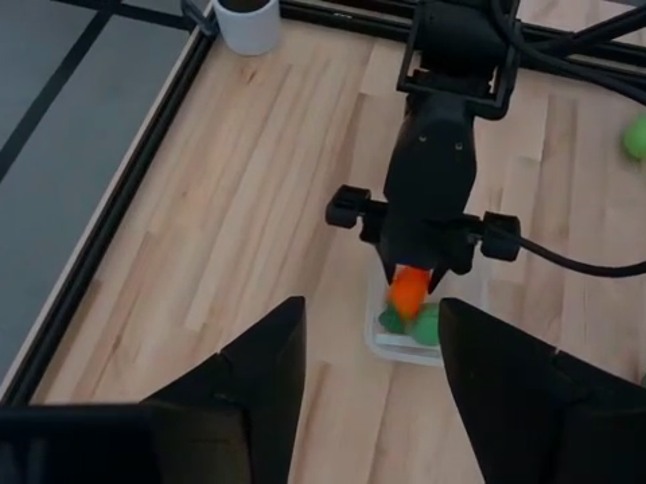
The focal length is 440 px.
1. Which is nearer to the camera, would you say: the carrot near (411, 291) or the surface at (113, 332)?
carrot near (411, 291)
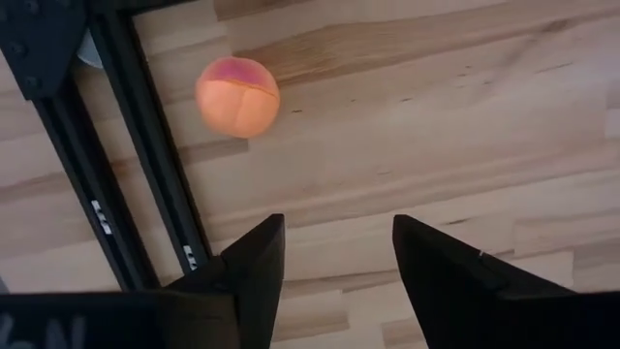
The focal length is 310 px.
2. Which is nearer to the camera, would you say: the peach ball near (237, 95) or the bench near (436, 126)?
peach ball
